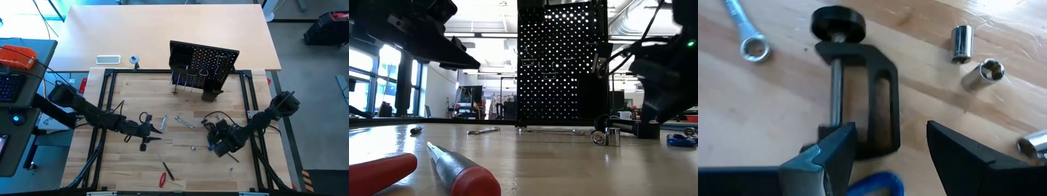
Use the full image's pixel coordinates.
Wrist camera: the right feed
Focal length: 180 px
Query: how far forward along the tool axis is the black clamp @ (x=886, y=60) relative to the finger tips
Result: 2.3 centimeters in the pointing direction.
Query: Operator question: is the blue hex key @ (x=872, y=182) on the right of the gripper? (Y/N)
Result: N
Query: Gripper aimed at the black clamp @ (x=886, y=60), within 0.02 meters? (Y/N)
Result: N
